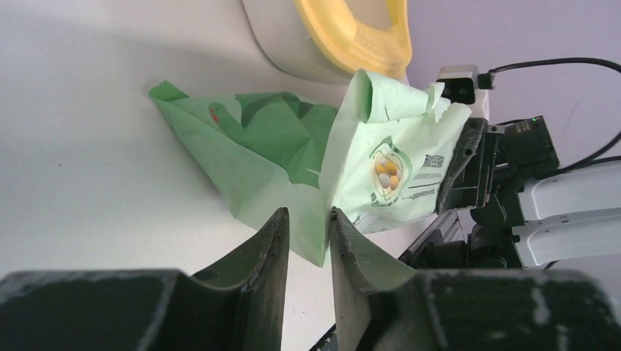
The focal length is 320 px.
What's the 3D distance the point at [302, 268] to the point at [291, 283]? Approx. 21 millimetres
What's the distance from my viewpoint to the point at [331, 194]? Approx. 151 millimetres
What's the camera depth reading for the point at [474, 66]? Approx. 351 millimetres
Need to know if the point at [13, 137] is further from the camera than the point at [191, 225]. Nope
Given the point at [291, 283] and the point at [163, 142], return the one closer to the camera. The point at [163, 142]
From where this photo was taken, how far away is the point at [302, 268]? Approx. 308 millimetres
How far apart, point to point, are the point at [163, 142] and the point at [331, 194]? Approx. 141 millimetres
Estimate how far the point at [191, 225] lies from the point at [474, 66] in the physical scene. Approx. 336 millimetres
